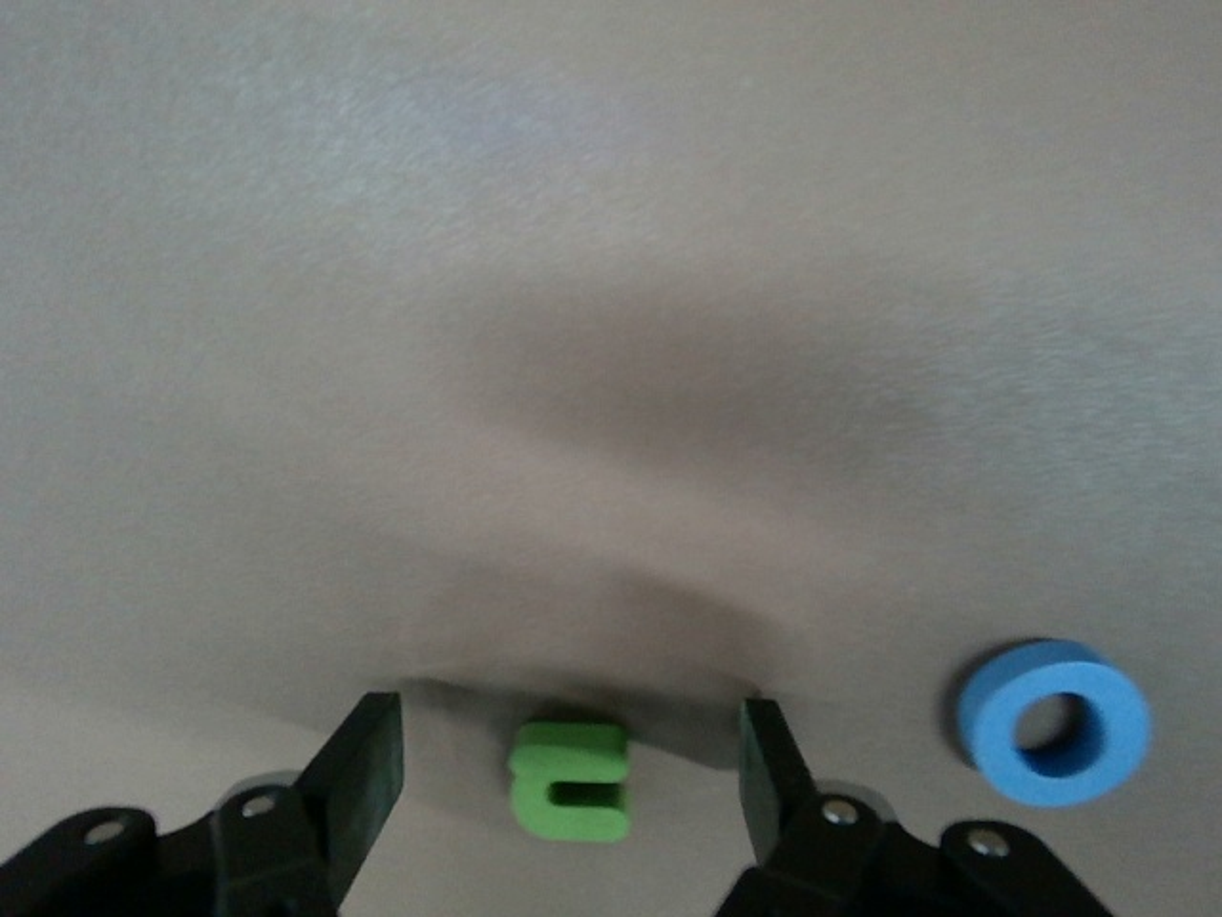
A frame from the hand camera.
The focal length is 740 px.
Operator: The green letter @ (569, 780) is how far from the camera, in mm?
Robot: 151
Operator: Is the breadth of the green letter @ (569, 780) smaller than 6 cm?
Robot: Yes
